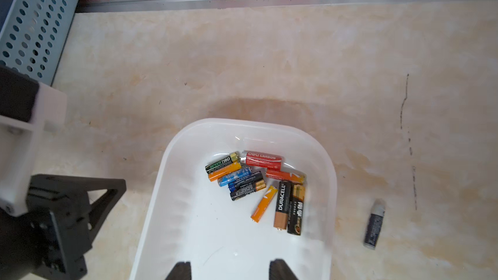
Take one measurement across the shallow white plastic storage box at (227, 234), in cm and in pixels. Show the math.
Physical span ≈ 16.8 cm
Edge pixels: (143, 227), (332, 244)
Span in pixels = √((332 - 143)² + (244 - 227)²) = 190 px
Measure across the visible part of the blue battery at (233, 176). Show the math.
Physical span ≈ 4.2 cm
Edge pixels: (218, 183), (250, 169)
Span in pixels = √((250 - 218)² + (183 - 169)²) = 35 px
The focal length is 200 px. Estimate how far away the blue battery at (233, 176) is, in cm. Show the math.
Depth = focal length × physical span / span in pixels = 200 × 4.2 / 35 = 24.0 cm
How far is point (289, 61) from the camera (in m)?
0.276
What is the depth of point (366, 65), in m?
0.250
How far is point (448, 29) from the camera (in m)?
0.238
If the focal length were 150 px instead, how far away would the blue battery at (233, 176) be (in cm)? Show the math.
Depth = focal length × physical span / span in pixels = 150 × 4.2 / 35 = 18.0 cm
